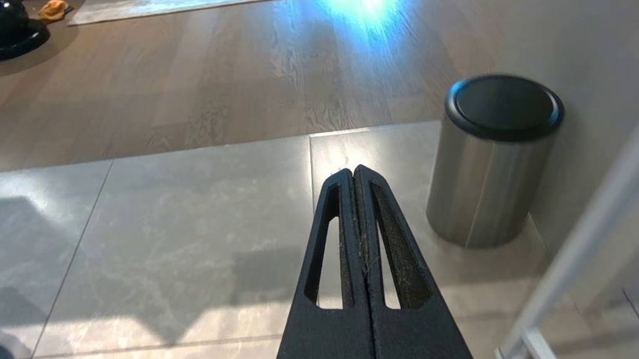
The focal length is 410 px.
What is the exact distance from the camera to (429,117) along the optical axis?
1.159 metres

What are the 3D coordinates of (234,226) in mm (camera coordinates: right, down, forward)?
(-202, 113, 959)

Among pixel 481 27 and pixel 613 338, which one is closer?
pixel 613 338

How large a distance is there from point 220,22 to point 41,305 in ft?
4.162

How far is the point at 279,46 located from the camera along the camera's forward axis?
152.3 centimetres

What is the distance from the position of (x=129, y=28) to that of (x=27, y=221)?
104.4 centimetres

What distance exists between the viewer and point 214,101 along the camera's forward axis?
1.327 m

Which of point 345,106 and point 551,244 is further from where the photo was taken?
point 345,106

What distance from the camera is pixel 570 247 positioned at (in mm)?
438

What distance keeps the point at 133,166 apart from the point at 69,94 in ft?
1.785

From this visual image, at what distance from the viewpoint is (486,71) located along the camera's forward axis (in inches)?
50.33

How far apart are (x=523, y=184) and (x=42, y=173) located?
4.099 ft

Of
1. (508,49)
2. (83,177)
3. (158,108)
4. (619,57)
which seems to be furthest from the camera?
(158,108)

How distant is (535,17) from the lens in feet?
2.627

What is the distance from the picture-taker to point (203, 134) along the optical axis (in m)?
1.215

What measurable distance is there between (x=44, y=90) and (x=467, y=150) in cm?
151.6

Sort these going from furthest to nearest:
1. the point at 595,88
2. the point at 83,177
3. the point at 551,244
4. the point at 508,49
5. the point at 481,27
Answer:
1. the point at 481,27
2. the point at 83,177
3. the point at 508,49
4. the point at 551,244
5. the point at 595,88

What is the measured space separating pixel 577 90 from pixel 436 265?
16.14 inches

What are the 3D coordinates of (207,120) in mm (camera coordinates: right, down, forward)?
(-347, -183, 1262)

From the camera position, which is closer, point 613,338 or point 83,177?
point 613,338

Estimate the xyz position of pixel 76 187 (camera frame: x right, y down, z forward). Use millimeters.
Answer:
(-671, 22, 1116)

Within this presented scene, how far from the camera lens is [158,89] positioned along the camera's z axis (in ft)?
4.624

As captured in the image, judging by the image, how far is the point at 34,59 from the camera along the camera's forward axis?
5.473 ft
